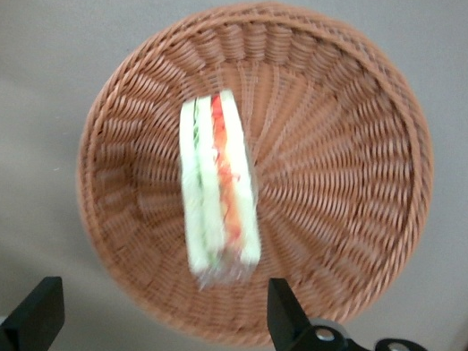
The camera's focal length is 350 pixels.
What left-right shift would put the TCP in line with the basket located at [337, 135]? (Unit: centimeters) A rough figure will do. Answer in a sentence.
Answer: With respect to the gripper tips, the lateral displacement of the basket located at [337, 135] is 14cm right.
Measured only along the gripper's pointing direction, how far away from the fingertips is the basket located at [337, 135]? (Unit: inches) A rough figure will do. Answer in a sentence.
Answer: The gripper's remaining advance to be level with the basket located at [337, 135] is 6in.
